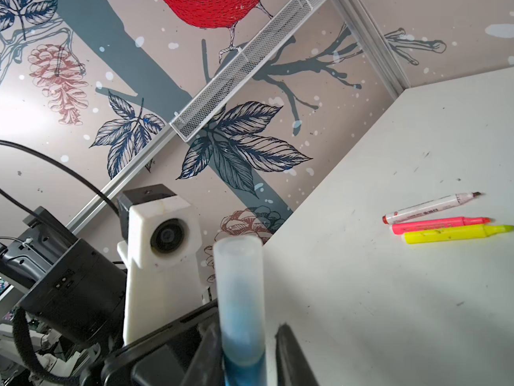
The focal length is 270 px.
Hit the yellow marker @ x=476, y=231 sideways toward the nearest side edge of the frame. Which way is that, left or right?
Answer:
right
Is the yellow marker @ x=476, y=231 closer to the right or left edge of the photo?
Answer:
right
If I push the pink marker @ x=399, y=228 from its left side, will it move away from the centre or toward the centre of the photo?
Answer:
away from the centre
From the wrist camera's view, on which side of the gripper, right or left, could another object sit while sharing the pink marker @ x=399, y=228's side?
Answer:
right
